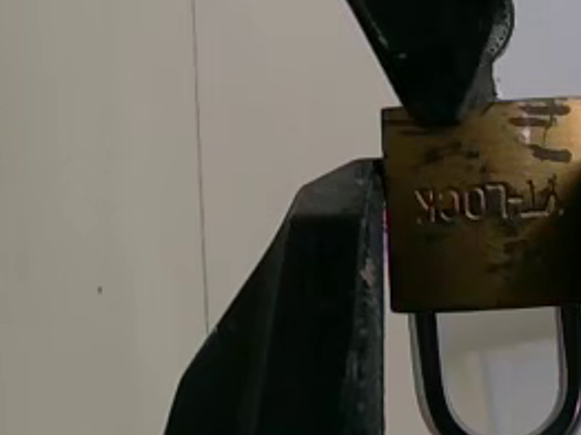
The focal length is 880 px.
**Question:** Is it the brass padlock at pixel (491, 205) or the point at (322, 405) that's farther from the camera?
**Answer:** The brass padlock at pixel (491, 205), I'd say.

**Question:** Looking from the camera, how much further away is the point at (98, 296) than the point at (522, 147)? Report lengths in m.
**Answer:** Roughly 0.168 m farther from the camera.

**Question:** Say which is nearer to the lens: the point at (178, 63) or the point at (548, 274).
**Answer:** That's the point at (548, 274).

